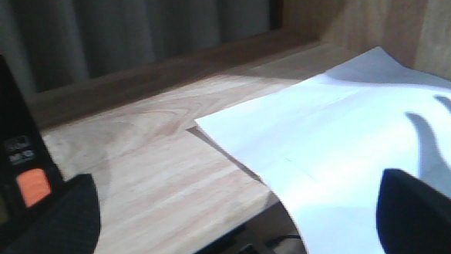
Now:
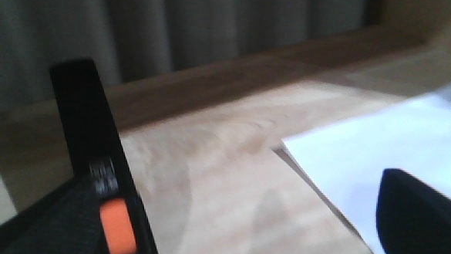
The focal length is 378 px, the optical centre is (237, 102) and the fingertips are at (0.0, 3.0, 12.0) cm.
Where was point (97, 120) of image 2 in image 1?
[10, 107]
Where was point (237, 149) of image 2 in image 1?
[154, 133]
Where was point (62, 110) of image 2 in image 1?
out of view
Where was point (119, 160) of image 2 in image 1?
[34, 138]
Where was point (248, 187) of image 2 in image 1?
[164, 160]
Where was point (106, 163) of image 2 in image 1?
[21, 140]
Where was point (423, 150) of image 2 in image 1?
[313, 116]
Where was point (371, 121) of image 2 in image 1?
[272, 99]
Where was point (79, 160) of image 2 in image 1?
out of view
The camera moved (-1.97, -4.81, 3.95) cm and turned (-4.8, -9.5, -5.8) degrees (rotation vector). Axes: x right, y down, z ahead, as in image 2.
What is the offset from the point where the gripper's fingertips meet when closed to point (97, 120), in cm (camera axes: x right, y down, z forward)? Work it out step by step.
Match in image 1: (10, 107)
Lens distortion: small
Corrected for the turn = (10, 107) rotated by (4.8, 9.5, 5.8) degrees = (89, 58)
Parallax in y = 58 − 120 = -62 px
Pixels from centre = 58 − 102 = -44 px
Depth = (focal length × move down − pixels from centre × move ahead) / parallax = (378 × (-4.81) − (-44) × 3.95) / (-62) = (-1818.18 − (-173.8)) / (-62) = -1644.38 / (-62) = 26.5 cm
Right of the camera = (x − centre x) × depth / focal length = (97 − 237) × 26.5 / 378 = -9.8 cm
Down from the camera = (y − centre y) × depth / focal length = (120 − 102) × 26.5 / 378 = 1.3 cm
Offset = (right, down, depth) − fingertips = (-9.8, 1.3, 26.5) − (0.0, 3.0, 12.0) = (-9.8, -1.7, 14.5) cm
Between the fingers? no
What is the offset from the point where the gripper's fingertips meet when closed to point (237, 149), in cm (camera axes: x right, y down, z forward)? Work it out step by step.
Match in image 1: (154, 133)
Lens distortion: small
Corrected for the turn = (154, 133) rotated by (4.8, 9.5, 5.8) degrees = (217, 96)
Parallax in y = 96 − 149 = -53 px
Pixels from centre = 96 − 102 = -6 px
Depth = (focal length × move down − pixels from centre × move ahead) / parallax = (378 × (-4.81) − (-6) × 3.95) / (-53) = (-1818.18 − (-23.7)) / (-53) = -1794.48 / (-53) = 33.9 cm
Right of the camera = (x − centre x) × depth / focal length = (237 − 237) × 33.9 / 378 = 0.0 cm
Down from the camera = (y − centre y) × depth / focal length = (149 − 102) × 33.9 / 378 = 4.2 cm
Offset = (right, down, depth) − fingertips = (0.0, 4.2, 33.9) − (0.0, 3.0, 12.0) = (0.0, 1.2, 21.9) cm
Between the fingers? no
